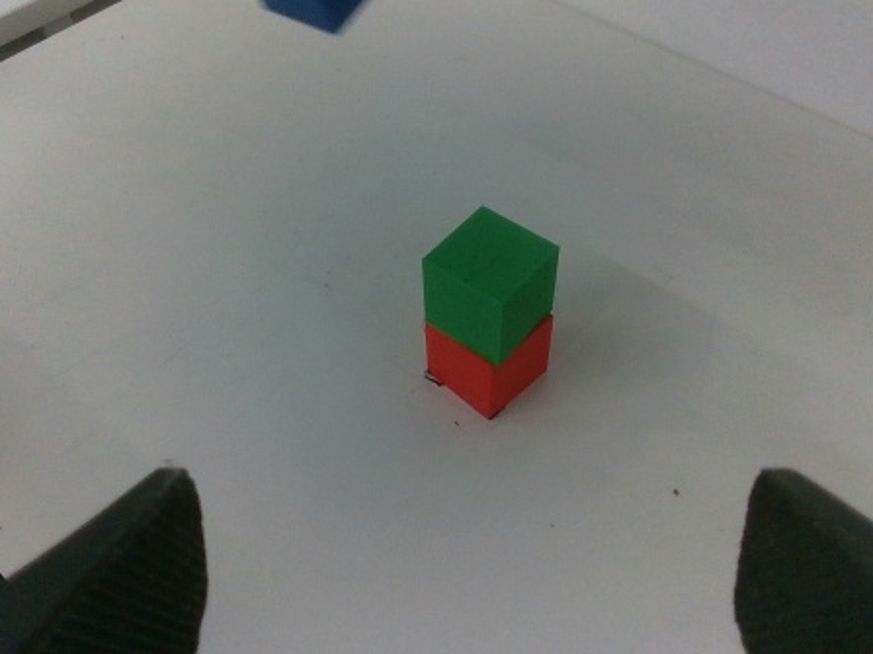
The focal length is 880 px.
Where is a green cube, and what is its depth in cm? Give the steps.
Location: (491, 270)
Edge pixels: (453, 338), (522, 227)
Apparent size = sqrt((522 - 453)^2 + (338 - 227)^2) = 131 px
True size: about 6.7 cm
Distance = focal length * true size / apparent size = 880 * 6.7 / 131 = 45.0 cm
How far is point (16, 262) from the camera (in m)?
0.582
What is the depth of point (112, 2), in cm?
82.9
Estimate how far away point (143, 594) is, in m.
0.096
